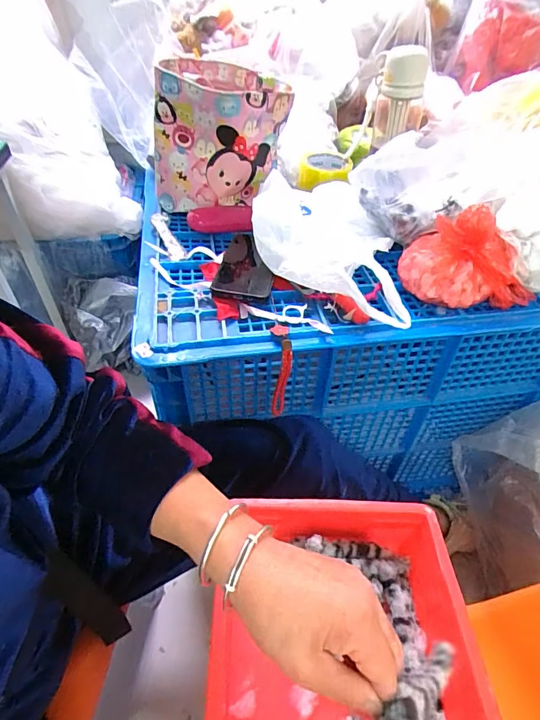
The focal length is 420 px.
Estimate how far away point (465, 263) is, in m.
0.500
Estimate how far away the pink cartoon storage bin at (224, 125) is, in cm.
70.4
